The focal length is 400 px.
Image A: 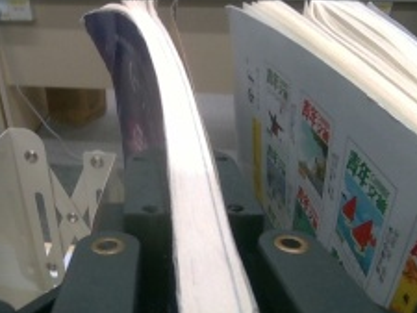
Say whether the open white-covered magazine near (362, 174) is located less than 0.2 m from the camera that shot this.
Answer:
yes
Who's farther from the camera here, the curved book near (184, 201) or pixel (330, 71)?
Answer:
pixel (330, 71)
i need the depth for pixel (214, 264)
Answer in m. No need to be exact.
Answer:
~0.07 m
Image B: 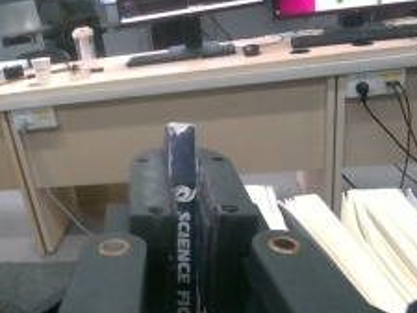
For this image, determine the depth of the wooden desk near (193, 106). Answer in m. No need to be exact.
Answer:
~1.42 m
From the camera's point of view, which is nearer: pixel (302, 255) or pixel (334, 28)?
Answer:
pixel (302, 255)
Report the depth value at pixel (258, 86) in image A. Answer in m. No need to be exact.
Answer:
~0.19 m
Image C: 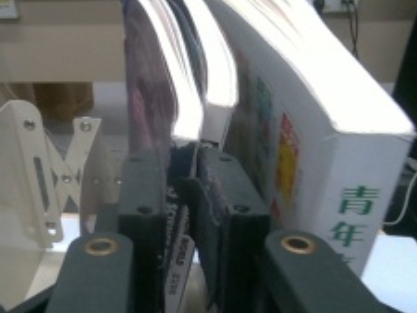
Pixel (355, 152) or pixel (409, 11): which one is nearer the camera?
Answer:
pixel (355, 152)
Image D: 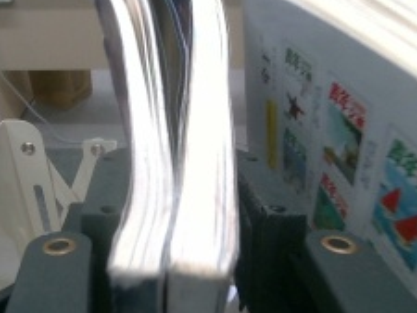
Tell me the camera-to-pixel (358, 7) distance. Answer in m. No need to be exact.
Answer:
~0.14 m
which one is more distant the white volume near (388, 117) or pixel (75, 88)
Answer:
pixel (75, 88)
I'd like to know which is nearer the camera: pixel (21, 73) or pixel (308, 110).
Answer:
pixel (308, 110)
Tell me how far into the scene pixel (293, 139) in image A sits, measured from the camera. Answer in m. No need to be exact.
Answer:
~0.16 m
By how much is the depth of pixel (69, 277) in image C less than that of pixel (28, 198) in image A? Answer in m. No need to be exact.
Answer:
0.23 m
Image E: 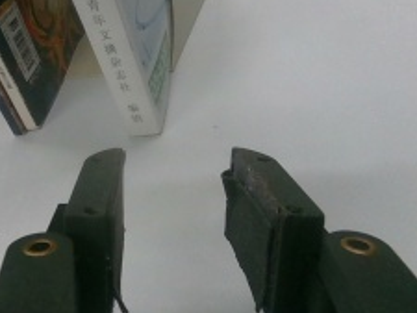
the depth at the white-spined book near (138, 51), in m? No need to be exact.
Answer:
~0.17 m
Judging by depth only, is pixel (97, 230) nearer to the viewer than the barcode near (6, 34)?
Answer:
yes
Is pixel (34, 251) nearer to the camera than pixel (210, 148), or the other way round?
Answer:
pixel (34, 251)
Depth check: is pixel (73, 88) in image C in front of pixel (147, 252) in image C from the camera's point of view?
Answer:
no
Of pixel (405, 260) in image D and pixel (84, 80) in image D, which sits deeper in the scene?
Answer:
pixel (84, 80) in image D
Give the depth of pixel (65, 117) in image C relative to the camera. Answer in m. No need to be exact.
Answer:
~1.93 m
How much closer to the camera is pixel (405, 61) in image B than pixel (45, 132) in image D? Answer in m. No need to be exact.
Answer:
0.34 m
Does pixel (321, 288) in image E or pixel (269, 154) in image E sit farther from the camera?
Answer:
pixel (269, 154) in image E
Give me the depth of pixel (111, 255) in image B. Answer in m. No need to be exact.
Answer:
~0.07 m
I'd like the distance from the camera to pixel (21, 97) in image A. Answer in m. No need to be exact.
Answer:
~1.61 m
